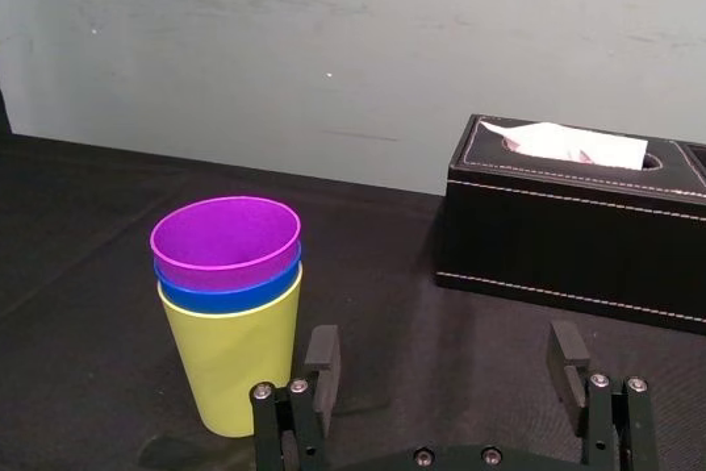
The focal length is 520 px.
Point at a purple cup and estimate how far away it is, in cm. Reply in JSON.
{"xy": [229, 244], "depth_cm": 26.0}
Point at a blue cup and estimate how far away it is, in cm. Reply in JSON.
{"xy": [217, 303], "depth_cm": 20.9}
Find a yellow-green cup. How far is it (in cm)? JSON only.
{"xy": [235, 350], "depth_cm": 22.2}
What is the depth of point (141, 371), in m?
0.287
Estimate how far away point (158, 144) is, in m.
0.883
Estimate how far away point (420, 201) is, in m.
0.498
